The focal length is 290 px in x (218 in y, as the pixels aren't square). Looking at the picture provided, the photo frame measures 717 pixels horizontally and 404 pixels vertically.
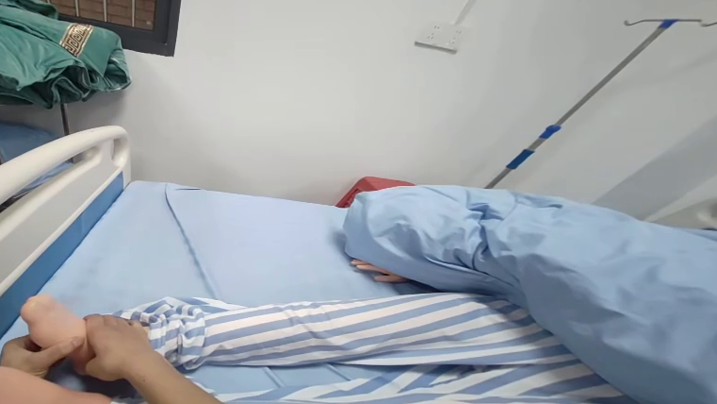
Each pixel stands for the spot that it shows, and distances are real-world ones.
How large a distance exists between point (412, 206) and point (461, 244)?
13.4 centimetres

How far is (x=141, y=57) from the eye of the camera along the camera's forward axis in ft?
3.216

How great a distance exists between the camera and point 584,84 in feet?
5.384

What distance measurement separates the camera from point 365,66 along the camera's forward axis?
127.0cm

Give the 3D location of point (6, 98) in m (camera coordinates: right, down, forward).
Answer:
(-0.943, -0.411, 0.523)

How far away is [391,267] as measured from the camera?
78.8 centimetres

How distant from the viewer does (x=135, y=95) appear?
990 mm

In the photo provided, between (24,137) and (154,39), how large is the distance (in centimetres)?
77.2

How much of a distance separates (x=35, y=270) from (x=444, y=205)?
807 millimetres

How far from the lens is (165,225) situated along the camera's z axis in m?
0.626

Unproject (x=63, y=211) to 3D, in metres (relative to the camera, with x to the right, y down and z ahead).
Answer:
(-0.499, 0.017, 0.364)

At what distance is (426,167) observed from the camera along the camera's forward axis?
1649 millimetres

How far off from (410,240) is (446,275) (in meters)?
0.113

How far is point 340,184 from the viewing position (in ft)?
4.646

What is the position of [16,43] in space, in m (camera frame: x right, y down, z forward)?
(-0.799, -0.545, 0.474)

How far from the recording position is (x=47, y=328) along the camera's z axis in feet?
0.677
